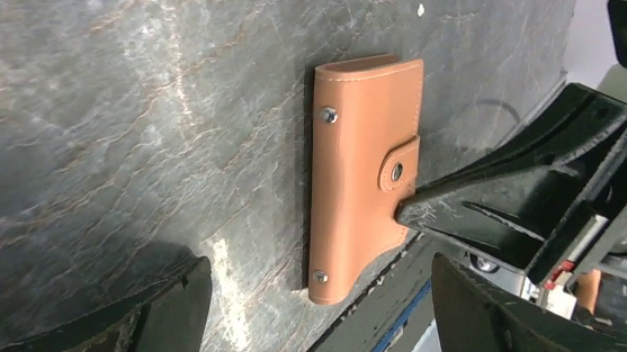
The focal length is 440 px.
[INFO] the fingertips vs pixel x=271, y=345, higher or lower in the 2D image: higher
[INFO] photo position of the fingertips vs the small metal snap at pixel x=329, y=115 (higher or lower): lower
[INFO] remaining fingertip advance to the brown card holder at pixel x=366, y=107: 0.06 metres
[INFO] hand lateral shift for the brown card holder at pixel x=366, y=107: 0.02 metres to the right
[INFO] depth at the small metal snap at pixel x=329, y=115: 0.17 metres
